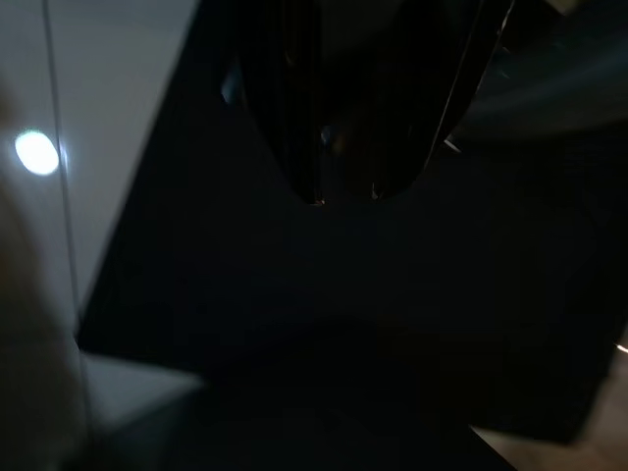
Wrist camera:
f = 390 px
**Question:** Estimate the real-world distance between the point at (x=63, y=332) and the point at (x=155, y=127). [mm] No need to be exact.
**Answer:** It comes to 354 mm.

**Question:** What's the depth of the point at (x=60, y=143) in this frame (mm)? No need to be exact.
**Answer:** About 562 mm.

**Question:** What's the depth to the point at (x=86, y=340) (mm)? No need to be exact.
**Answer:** Somewhere near 630 mm.

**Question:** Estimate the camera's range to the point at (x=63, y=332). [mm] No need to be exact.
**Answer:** Estimated at 617 mm.

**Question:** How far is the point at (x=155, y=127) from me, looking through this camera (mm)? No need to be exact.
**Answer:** Estimated at 589 mm.

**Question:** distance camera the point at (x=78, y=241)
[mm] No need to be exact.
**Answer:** That's 596 mm.

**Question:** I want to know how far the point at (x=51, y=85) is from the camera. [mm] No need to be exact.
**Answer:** 543 mm, roughly.

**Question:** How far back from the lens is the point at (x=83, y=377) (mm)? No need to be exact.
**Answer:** That's 643 mm.

